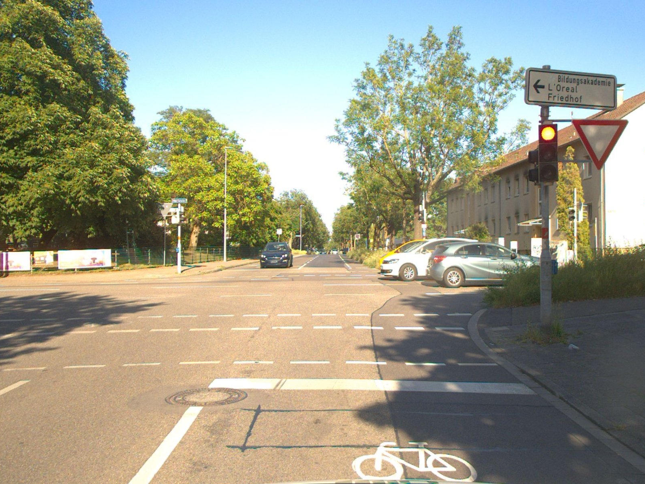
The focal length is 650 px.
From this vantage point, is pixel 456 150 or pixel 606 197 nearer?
pixel 456 150

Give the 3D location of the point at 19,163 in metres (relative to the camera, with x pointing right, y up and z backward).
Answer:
(-13.81, 3.44, -30.38)

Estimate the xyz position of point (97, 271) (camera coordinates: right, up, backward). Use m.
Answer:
(-10.86, -1.34, -31.96)

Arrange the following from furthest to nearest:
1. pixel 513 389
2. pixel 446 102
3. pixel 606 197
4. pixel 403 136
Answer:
pixel 403 136 > pixel 606 197 > pixel 446 102 > pixel 513 389

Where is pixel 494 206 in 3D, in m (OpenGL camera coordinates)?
(14.96, 2.92, -56.01)

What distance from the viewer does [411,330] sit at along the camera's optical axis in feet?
36.0

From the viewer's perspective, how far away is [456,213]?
2706 inches

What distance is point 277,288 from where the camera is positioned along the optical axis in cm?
2054

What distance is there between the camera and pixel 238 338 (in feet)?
33.3

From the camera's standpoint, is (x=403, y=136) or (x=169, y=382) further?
(x=403, y=136)

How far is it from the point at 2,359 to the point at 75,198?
22427 mm

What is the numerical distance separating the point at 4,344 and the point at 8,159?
22025 millimetres

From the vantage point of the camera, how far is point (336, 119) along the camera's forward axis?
38543mm

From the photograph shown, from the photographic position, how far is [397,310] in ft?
45.5

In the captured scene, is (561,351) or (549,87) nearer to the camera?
(561,351)

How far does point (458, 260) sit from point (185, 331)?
11708 millimetres

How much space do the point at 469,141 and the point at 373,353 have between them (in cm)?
2808

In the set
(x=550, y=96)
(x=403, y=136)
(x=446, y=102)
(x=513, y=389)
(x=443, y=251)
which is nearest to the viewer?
(x=513, y=389)

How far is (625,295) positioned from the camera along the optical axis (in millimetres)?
13758

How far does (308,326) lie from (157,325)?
280 cm

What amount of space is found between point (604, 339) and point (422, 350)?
265 centimetres

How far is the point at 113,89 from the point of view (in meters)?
34.1

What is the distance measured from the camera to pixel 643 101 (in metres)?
36.2
